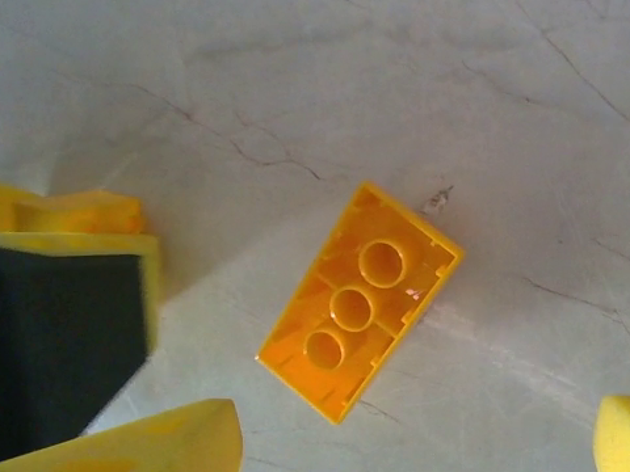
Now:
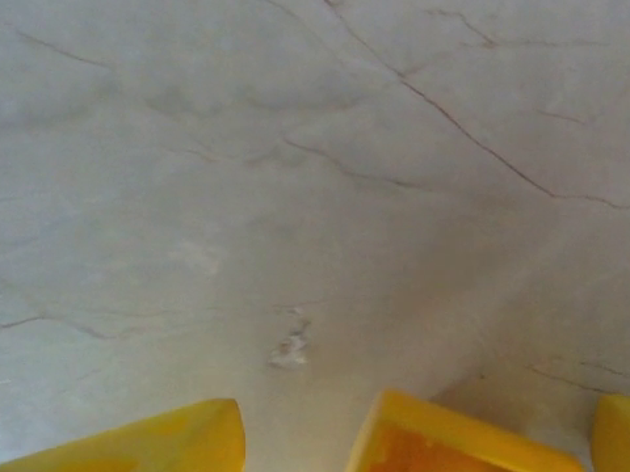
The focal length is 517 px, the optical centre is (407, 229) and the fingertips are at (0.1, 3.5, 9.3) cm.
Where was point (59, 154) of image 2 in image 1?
[328, 59]
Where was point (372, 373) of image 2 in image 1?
[485, 227]
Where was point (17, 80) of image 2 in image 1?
[316, 13]
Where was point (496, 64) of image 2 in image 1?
[604, 31]
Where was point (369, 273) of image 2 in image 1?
[497, 157]
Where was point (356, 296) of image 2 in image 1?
[486, 172]
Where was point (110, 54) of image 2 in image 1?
[373, 3]
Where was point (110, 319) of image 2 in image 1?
[328, 167]
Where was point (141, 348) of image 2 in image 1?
[342, 189]
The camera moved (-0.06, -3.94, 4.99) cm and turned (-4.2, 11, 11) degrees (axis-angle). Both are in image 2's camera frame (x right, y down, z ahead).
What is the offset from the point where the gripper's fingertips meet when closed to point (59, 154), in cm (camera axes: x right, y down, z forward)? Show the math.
In image 1: (328, 59)
Lens distortion: small
Without the rotation = (328, 59) rotated by (4.2, -11, -11) degrees = (180, 35)
Shift in x = 180 - 59 = 121 px
Pixels from centre = 180 - 407 = -227 px
Depth = (focal length * move right - pixels from centre * move ahead) / shift = (517 * (-0.06) - (-227) * 4.99) / 121 = (-31.02 - (-1132.73)) / 121 = 1101.71 / 121 = 9.1 cm
Right of the camera = (x - centre x) * depth / focal length = (59 - 407) * 9.1 / 517 = -6.1 cm
Down from the camera = (y - centre y) * depth / focal length = (154 - 229) * 9.1 / 517 = -1.3 cm
Offset = (right, down, depth) - fingertips = (-6.1, -1.3, 9.1) - (0.1, 3.5, 9.3) = (-6.2, -4.8, -0.2) cm
Would the fingertips close on that exact spot? no
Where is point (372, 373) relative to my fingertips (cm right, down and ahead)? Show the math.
In image 1: (485, 227)
Lens distortion: small
Without the rotation = (485, 227) rotated by (4.2, -11, -11) degrees = (380, 184)
Shift in y = 184 - 373 = -189 px
Pixels from centre = 184 - 229 = -45 px
Depth = (focal length * move down - pixels from centre * move ahead) / shift = (517 * (-3.94) - (-45) * 4.99) / (-189) = (-2036.98 - (-224.55)) / (-189) = -1812.43 / (-189) = 9.6 cm
Right of the camera = (x - centre x) * depth / focal length = (372 - 407) * 9.6 / 517 = -0.6 cm
Down from the camera = (y - centre y) * depth / focal length = (373 - 229) * 9.6 / 517 = 2.7 cm
Offset = (right, down, depth) - fingertips = (-0.6, 2.7, 9.6) - (0.1, 3.5, 9.3) = (-0.7, -0.8, 0.3) cm
Would the fingertips close on that exact spot? maybe
